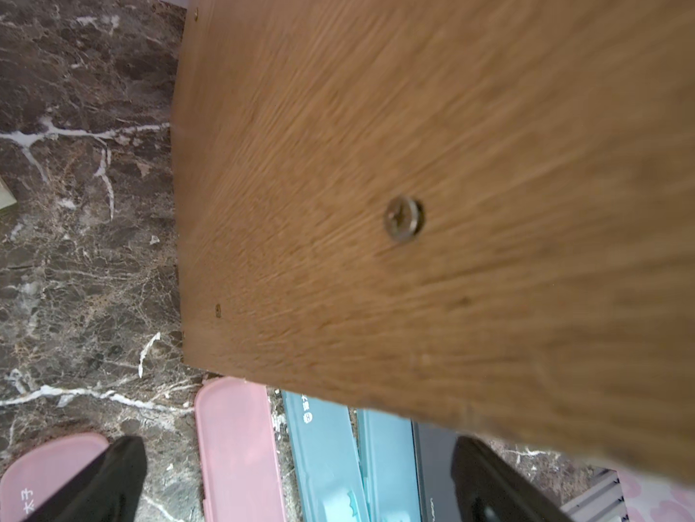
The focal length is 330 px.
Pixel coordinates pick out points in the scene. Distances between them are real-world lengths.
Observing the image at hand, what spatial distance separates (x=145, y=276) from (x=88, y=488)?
0.287 m

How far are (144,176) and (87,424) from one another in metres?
0.233

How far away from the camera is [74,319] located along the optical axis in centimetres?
26.4

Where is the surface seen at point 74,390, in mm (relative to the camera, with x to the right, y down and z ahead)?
(-242, 108, 254)

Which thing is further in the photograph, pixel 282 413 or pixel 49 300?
pixel 282 413

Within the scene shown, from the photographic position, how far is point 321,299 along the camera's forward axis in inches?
3.74

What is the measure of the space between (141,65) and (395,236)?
42.3 centimetres

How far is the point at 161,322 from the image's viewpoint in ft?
1.005

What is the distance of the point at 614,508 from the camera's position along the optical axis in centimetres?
69.6

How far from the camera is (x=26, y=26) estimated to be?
11.27 inches

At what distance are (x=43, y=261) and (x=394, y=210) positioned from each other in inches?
13.54

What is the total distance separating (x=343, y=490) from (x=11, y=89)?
1.690ft

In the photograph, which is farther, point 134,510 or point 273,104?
point 273,104

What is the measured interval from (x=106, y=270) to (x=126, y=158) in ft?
0.377

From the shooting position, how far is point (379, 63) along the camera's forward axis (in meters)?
0.067

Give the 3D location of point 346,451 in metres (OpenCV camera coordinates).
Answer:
(-0.004, 0.207, 0.379)

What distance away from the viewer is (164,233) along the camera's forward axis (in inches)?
12.76

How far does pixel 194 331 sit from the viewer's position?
26.0 centimetres

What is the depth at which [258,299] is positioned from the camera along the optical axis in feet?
0.445

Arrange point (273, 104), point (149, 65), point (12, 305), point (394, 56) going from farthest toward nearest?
point (149, 65)
point (12, 305)
point (273, 104)
point (394, 56)

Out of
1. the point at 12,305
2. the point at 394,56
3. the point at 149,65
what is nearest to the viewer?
the point at 394,56

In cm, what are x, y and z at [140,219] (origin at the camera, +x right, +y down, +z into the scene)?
(-21.7, -4.0, 31.3)

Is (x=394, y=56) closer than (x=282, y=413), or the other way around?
(x=394, y=56)
